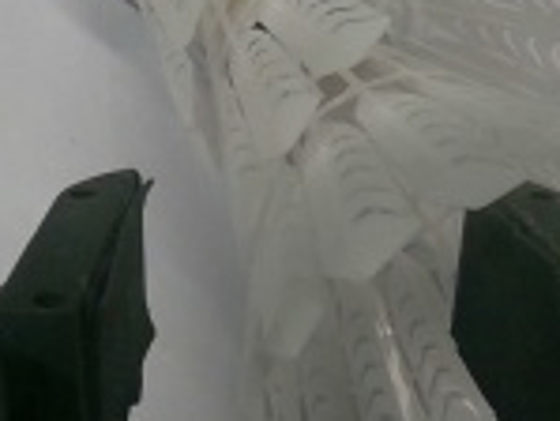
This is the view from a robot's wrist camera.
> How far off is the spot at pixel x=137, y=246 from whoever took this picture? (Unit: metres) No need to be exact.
0.09 m
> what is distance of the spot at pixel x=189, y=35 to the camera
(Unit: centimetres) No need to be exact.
12 cm
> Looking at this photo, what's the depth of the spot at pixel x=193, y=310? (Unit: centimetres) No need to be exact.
14 cm
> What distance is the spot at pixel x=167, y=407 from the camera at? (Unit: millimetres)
135 mm
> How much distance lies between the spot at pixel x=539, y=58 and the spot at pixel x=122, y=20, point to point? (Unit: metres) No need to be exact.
0.09 m
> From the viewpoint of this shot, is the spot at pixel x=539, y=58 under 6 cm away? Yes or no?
no
